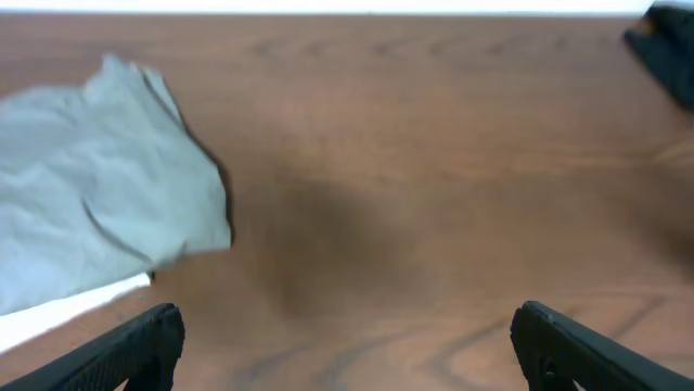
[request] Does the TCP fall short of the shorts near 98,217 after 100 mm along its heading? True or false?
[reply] True.
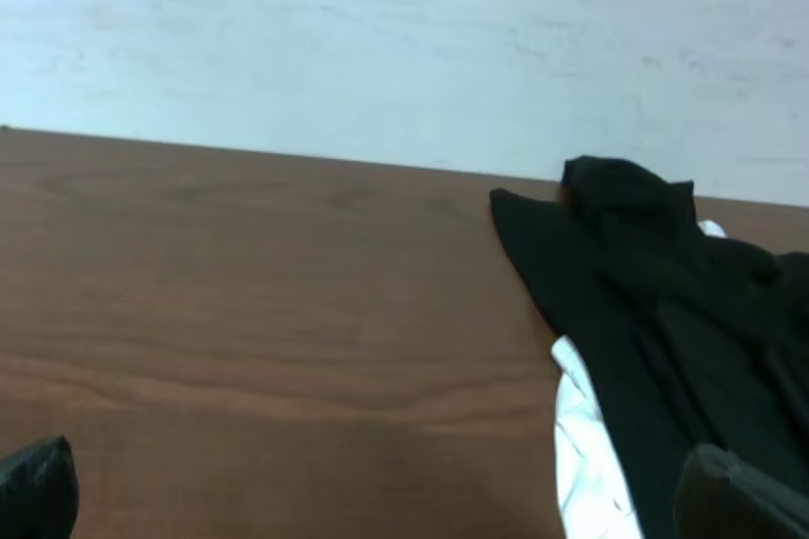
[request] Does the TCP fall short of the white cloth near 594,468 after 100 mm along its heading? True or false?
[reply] True.
